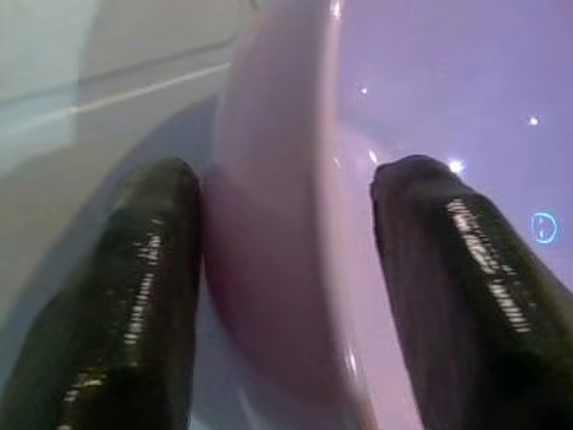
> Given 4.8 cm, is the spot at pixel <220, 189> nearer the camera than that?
No
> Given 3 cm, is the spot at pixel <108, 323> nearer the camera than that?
No
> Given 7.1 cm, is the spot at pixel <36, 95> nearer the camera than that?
No
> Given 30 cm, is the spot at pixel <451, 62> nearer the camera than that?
Yes
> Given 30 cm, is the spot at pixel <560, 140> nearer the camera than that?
Yes
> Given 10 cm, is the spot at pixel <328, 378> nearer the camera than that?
Yes
